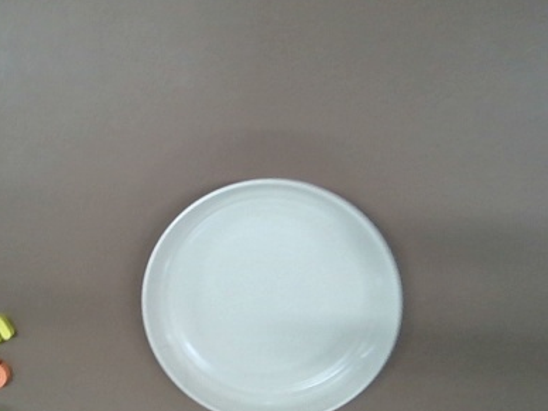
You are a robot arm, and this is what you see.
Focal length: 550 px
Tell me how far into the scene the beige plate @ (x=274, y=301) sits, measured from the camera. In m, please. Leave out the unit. 0.438
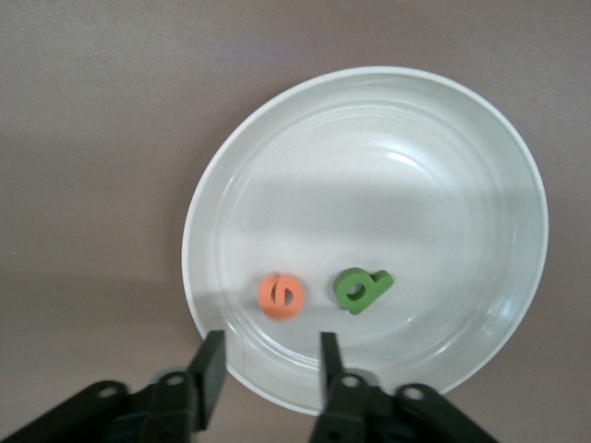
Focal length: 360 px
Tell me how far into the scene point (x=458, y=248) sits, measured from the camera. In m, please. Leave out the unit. 0.213
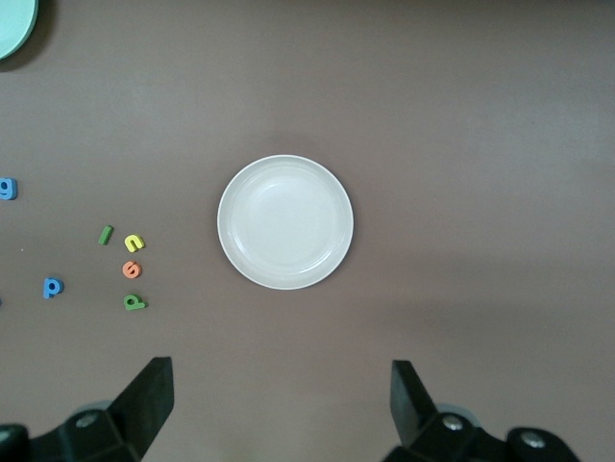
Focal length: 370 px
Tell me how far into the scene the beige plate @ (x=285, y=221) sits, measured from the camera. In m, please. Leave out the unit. 0.561
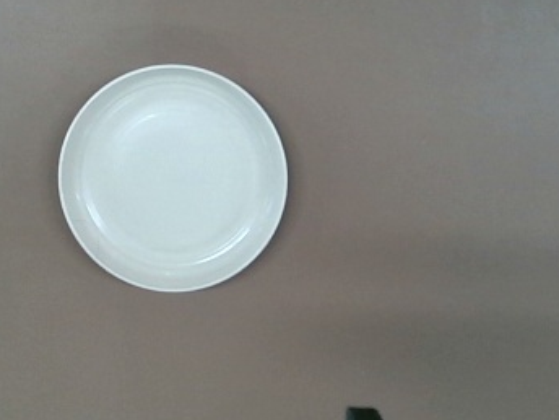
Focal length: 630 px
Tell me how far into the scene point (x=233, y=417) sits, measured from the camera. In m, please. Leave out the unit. 0.606
